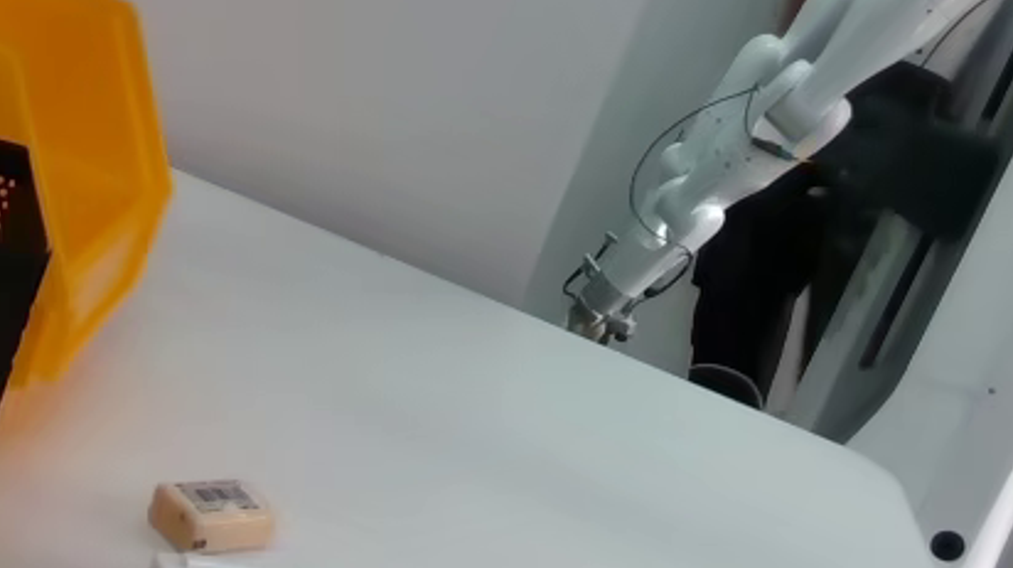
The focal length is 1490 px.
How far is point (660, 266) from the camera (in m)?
1.925
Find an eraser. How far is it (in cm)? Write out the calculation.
Position in the image: (200, 515)
Edge pixels: (148, 516), (271, 516)
Apparent span = 271 - 148 = 123 px
Real span ≈ 3.6 cm
Distance = focal length * real span / apparent span = 1490 * 3.6 / 123 = 43.6 cm
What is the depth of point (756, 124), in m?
1.818
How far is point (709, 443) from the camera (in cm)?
69.1
